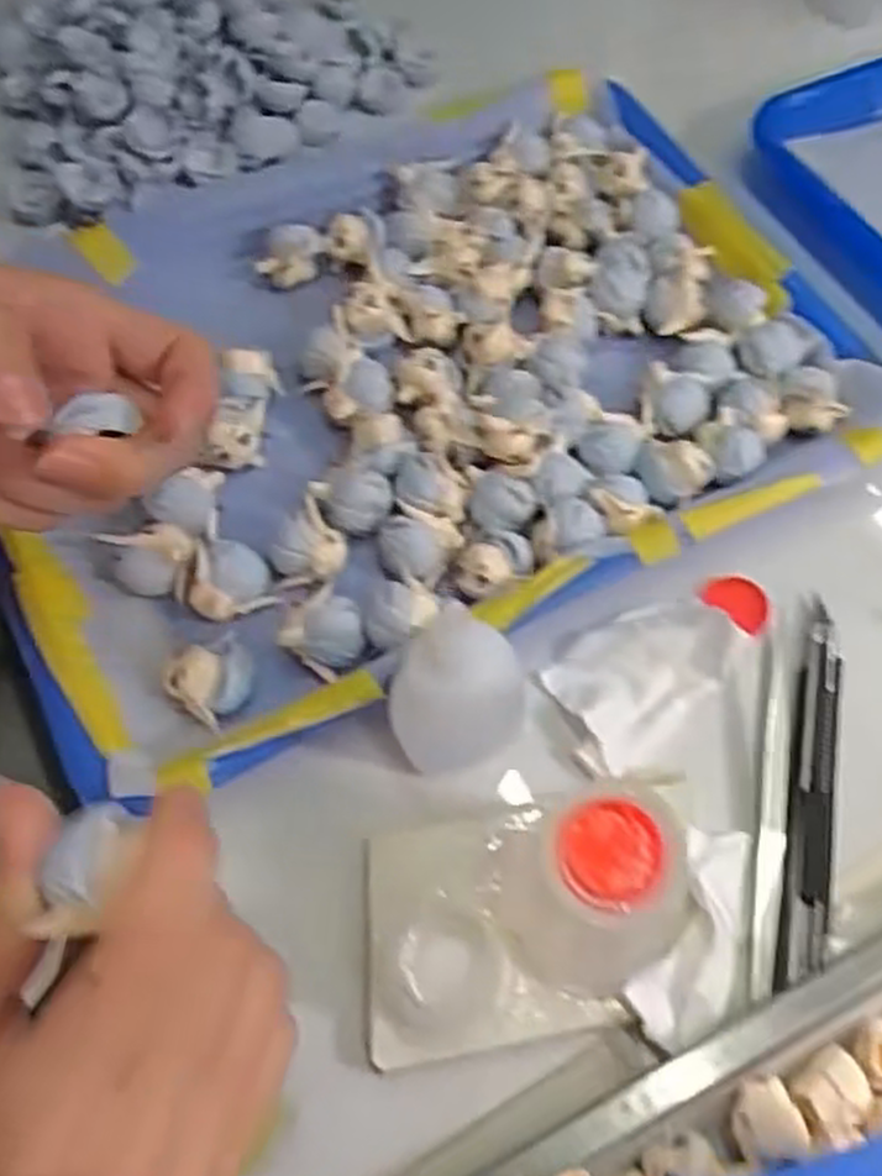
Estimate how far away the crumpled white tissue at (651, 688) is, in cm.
34.5
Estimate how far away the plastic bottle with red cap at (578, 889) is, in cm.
27.5
